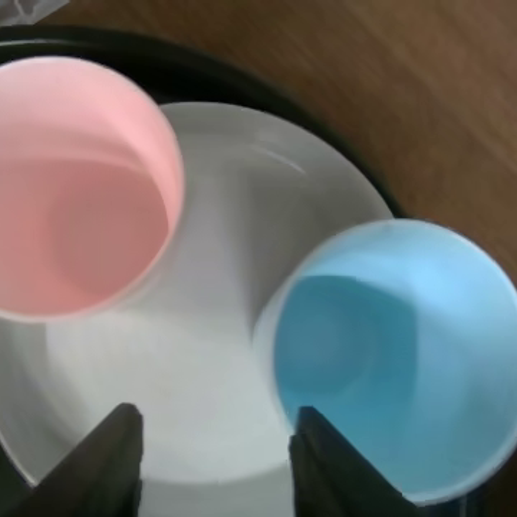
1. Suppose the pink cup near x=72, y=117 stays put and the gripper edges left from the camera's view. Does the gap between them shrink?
Yes
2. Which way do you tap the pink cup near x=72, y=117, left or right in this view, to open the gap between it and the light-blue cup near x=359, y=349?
Left
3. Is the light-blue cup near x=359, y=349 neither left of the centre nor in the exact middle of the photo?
Yes
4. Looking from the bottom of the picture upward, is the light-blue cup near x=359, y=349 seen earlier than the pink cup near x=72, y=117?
Yes
